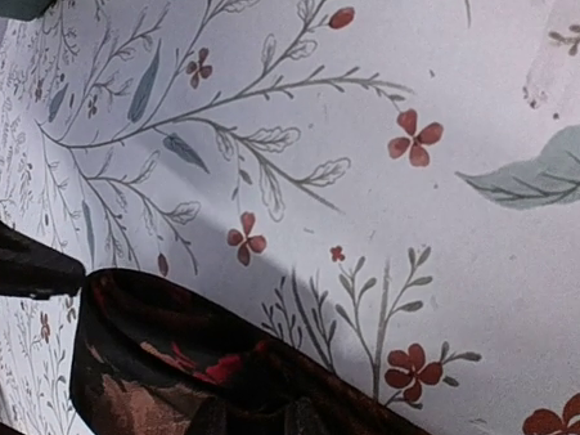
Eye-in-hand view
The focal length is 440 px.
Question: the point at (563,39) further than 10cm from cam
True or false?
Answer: false

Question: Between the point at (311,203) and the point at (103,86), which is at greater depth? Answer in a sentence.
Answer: The point at (103,86) is more distant.

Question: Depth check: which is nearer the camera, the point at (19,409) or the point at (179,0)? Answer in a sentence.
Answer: The point at (179,0) is closer.

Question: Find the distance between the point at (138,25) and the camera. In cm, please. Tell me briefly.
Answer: 17.4cm.

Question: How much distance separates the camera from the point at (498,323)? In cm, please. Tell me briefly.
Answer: About 7.7cm from the camera.

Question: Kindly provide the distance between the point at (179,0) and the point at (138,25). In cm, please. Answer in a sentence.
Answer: That's roughly 3.1cm.

